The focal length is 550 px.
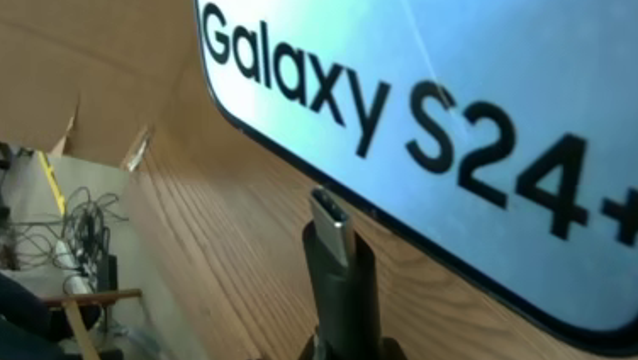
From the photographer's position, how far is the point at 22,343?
176.8cm

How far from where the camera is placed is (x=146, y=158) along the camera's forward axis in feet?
2.77

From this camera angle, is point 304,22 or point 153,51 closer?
point 304,22

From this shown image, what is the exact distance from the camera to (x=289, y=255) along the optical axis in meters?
0.59

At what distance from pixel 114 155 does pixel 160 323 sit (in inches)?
57.41

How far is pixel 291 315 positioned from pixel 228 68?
0.52 metres

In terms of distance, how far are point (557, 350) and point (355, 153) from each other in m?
0.39

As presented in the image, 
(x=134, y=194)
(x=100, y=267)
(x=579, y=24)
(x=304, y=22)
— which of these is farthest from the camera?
(x=100, y=267)

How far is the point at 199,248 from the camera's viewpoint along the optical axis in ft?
2.32

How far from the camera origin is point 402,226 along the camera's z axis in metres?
0.06

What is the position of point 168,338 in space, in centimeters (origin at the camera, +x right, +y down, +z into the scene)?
(-54.4, 58.0, 208.9)

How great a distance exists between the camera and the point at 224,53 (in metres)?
0.08

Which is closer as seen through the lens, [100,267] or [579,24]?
[579,24]

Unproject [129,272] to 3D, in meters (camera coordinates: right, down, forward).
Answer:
(-0.782, 0.384, 2.386)

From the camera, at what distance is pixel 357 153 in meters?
0.06

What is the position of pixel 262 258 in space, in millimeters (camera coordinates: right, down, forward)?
(-61, 87, 623)

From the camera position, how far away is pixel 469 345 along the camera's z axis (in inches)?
17.05

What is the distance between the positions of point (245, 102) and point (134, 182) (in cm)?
81.7

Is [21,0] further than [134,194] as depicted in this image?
No

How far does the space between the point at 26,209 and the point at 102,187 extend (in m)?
0.74

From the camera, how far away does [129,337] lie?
2.27 metres

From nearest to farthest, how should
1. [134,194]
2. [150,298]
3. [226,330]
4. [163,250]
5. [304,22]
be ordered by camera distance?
[304,22] → [226,330] → [163,250] → [134,194] → [150,298]

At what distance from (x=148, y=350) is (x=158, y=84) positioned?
5.312ft
